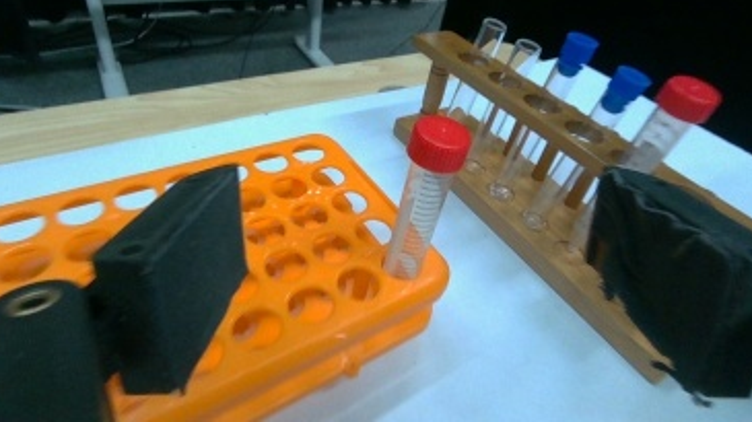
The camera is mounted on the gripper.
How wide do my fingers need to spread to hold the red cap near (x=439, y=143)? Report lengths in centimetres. 1.9 cm.
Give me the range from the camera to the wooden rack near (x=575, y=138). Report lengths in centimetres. 23.3 cm.
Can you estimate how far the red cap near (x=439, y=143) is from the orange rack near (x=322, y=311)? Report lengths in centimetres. 8.3 cm.
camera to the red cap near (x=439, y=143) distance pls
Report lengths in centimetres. 15.0 cm.
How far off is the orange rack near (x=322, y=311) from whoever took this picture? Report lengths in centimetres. 17.8 cm.
